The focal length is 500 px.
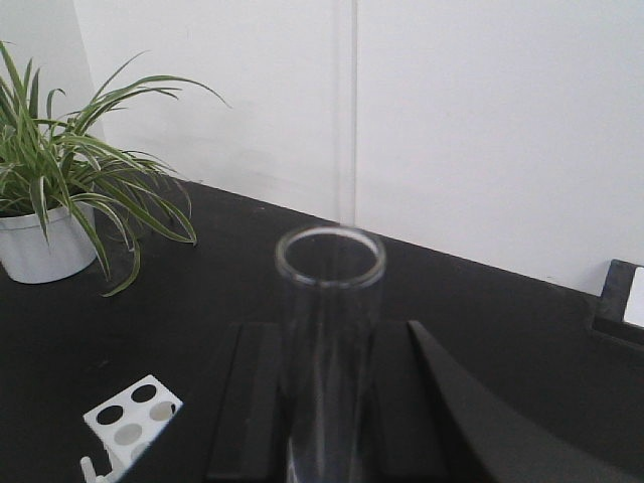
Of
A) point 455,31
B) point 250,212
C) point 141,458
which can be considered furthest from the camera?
point 250,212

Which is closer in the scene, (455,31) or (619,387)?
(619,387)

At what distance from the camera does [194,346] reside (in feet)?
2.176

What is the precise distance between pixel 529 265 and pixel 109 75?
3.298 feet

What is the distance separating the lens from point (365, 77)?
811 millimetres

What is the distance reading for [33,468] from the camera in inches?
20.03

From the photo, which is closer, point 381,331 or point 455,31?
point 381,331

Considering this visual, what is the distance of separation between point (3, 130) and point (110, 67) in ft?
1.563

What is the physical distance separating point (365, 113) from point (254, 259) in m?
0.313

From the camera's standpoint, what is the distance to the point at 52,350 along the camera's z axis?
2.173 ft

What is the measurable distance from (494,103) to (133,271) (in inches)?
24.04

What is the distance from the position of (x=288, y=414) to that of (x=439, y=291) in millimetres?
693

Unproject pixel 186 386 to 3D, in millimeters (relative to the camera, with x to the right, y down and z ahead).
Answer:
(-163, 193, 601)

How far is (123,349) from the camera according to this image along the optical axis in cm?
66.2

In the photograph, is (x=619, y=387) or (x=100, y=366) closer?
(x=619, y=387)

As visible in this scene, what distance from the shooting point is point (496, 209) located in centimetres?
77.8

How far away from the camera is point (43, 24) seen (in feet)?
3.591

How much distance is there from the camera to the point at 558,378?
1.981 ft

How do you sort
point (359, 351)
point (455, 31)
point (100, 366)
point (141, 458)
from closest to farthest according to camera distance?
point (141, 458) → point (359, 351) → point (100, 366) → point (455, 31)

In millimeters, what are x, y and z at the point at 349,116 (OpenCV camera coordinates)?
(47, -190, 857)

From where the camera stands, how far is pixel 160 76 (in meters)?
0.814

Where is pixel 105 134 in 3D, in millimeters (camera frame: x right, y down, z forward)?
(-557, -236, 1281)

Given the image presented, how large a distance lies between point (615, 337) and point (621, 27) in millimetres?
391
